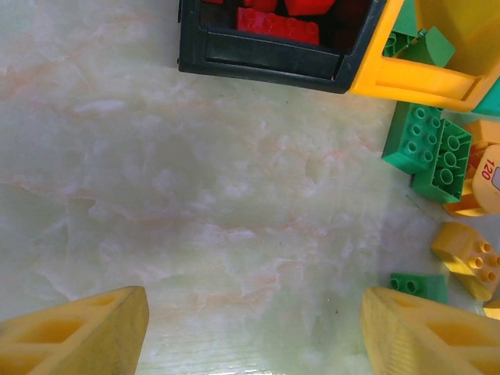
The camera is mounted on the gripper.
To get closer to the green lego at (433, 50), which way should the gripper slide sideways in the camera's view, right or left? right
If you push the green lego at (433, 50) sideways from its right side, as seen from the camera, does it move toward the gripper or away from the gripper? toward the gripper
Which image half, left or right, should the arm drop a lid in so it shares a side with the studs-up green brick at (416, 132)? right
